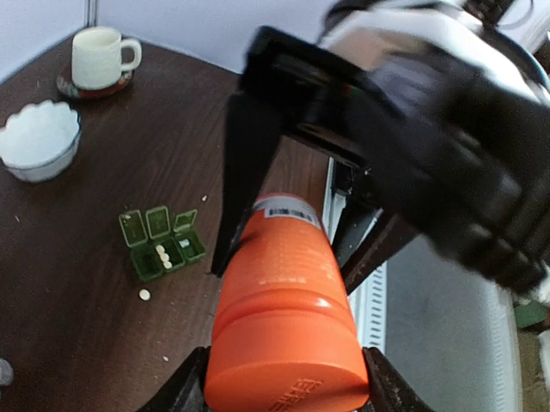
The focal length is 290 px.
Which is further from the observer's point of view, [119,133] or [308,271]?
[119,133]

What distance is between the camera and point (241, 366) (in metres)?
0.07

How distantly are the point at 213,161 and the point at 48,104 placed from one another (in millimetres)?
295

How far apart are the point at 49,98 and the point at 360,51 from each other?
56.3 centimetres

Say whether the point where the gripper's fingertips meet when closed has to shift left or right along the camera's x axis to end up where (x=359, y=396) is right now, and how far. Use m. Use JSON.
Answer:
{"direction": "right", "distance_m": 0.022}

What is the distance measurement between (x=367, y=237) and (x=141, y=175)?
357mm

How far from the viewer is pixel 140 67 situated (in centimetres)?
50.8

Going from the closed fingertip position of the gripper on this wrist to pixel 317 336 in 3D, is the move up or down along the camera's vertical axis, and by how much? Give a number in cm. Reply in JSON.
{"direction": "up", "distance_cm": 2.0}

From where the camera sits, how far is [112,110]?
16.57 inches

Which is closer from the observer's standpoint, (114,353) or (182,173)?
(114,353)

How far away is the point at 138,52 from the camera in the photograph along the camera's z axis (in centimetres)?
43.9

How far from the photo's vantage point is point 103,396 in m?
0.22

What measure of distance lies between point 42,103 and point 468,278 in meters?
0.93

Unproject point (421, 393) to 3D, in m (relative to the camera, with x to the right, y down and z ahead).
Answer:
(0.215, 0.276, 0.354)

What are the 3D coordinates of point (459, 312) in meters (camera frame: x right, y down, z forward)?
(0.348, 0.192, 0.476)

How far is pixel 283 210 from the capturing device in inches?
5.33

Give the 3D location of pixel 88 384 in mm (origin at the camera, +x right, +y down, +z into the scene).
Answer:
(-205, 178, 221)

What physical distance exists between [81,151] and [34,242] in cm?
15.9

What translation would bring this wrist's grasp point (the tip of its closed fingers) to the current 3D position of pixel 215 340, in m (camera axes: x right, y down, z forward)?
(-0.022, -0.014, -0.010)

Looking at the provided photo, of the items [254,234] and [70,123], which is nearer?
[254,234]

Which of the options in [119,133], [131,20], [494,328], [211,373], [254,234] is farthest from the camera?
[131,20]

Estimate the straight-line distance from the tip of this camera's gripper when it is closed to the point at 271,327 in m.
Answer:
0.03

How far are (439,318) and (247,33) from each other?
2.354ft

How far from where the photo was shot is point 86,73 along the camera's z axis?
38.5cm

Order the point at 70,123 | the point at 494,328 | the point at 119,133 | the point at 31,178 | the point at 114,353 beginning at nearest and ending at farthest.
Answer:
the point at 114,353, the point at 31,178, the point at 70,123, the point at 119,133, the point at 494,328

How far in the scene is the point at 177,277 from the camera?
1.078 ft

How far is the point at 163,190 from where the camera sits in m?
0.38
